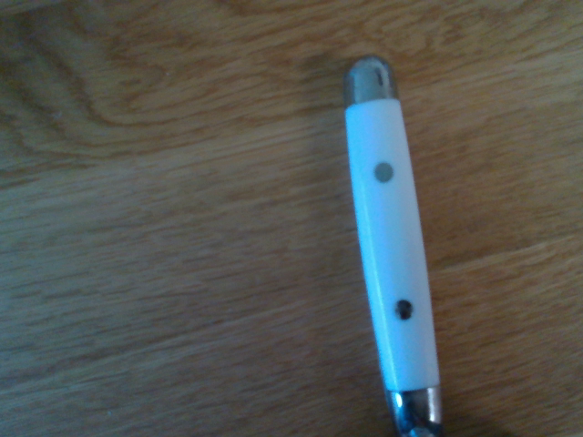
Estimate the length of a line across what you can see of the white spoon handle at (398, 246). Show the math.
Actual size ≈ 1.5 cm
Endpoints: (361, 252), (422, 243)
Size in the image = √((422 − 361)² + (252 − 243)²) = 62 px
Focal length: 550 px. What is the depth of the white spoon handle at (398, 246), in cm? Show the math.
Depth = focal length × actual size ÷ size in the image = 550 × 1.5 ÷ 62 = 13.3 cm
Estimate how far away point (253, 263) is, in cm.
15.2
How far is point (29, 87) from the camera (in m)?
0.162
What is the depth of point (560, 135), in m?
0.154
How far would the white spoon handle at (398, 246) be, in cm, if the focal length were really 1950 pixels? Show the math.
Depth = focal length × actual size ÷ size in the image = 1950 × 1.5 ÷ 62 = 47.2 cm
